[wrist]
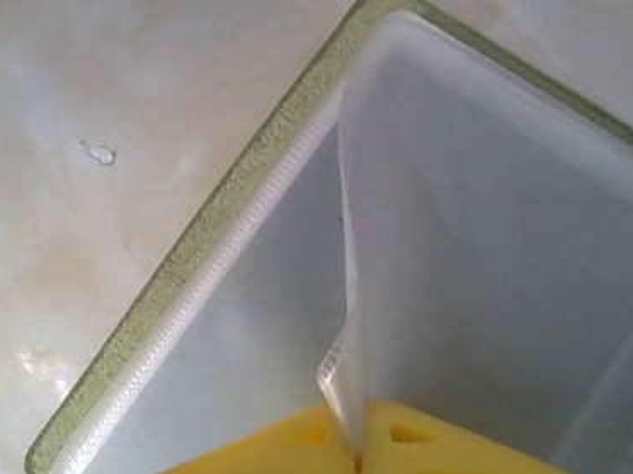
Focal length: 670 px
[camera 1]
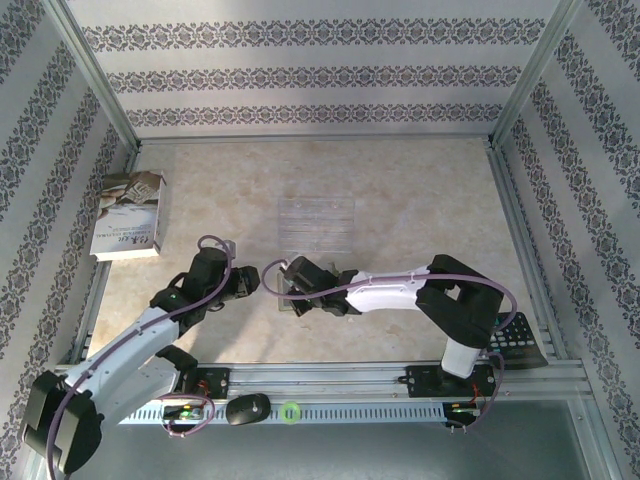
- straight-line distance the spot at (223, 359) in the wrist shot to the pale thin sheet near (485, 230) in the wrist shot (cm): 4.9
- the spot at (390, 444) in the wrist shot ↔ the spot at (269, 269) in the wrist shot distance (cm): 4.6
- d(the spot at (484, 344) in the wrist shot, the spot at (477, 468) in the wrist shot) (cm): 3.8
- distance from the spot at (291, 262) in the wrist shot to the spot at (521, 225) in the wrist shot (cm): 3.9
